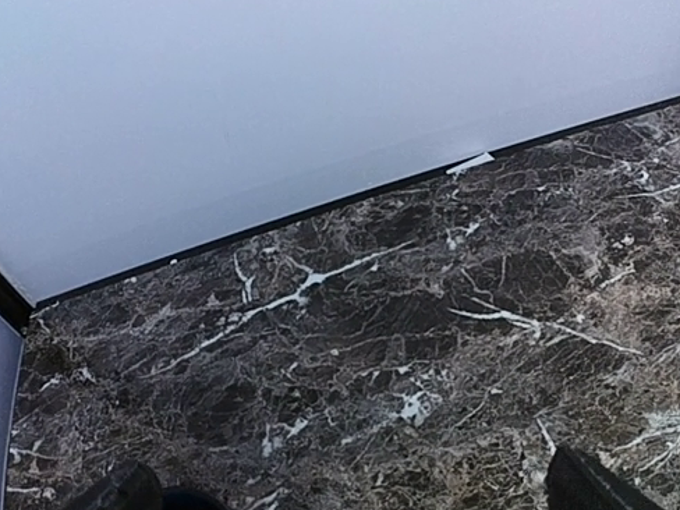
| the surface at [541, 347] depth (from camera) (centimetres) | 35.9 |
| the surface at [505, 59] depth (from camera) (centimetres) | 47.2 |
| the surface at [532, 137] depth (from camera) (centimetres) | 55.6 |
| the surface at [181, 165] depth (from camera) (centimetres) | 47.1 |
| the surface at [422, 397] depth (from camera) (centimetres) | 35.5 |
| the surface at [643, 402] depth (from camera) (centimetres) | 30.6 |
